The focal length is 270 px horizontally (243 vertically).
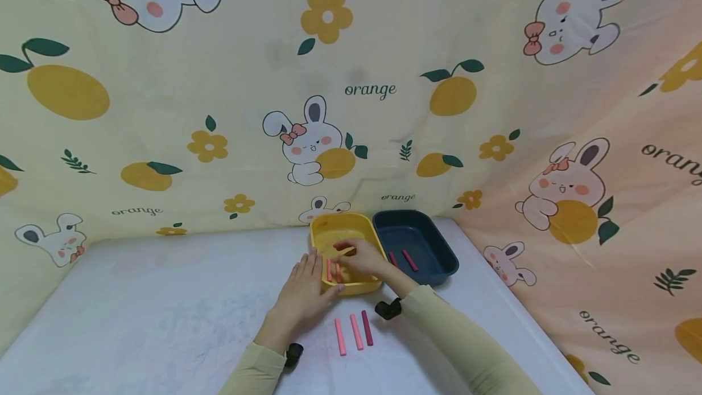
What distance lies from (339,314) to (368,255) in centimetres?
14.9

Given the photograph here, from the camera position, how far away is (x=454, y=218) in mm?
850

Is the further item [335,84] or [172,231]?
[172,231]

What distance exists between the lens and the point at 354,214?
2.479 feet

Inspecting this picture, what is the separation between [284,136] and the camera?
20.27 inches

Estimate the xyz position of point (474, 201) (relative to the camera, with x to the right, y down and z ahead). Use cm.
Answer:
(34.1, 1.3, 77.0)

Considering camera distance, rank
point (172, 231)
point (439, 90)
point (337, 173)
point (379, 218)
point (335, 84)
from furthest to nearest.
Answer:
1. point (379, 218)
2. point (172, 231)
3. point (337, 173)
4. point (439, 90)
5. point (335, 84)

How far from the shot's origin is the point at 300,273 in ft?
1.802

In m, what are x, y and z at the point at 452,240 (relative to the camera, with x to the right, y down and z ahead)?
(0.291, 0.138, 0.797)

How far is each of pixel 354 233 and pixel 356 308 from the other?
235 millimetres

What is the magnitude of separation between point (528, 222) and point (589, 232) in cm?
12.5

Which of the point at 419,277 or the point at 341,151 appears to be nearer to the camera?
the point at 341,151

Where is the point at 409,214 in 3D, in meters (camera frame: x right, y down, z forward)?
(0.182, 0.058, 0.861)

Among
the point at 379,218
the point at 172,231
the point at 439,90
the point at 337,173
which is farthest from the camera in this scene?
the point at 379,218

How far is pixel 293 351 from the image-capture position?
1.565ft

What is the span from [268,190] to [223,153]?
143mm

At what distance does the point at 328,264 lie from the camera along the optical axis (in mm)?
661

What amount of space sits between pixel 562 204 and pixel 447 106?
30.6 cm

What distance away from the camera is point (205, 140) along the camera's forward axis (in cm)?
48.3

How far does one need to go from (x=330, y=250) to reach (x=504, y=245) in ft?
1.398

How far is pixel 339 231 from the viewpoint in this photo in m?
0.748

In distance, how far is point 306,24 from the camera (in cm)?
37.5
